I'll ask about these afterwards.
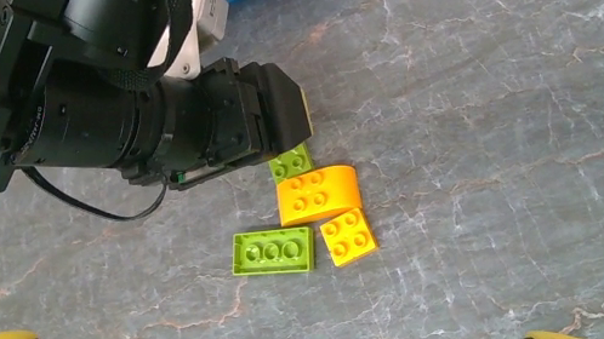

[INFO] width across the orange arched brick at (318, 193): 3 cm
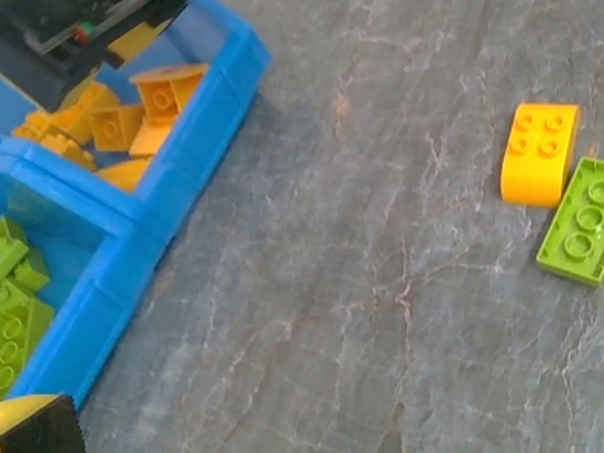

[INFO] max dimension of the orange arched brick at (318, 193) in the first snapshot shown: 6 cm
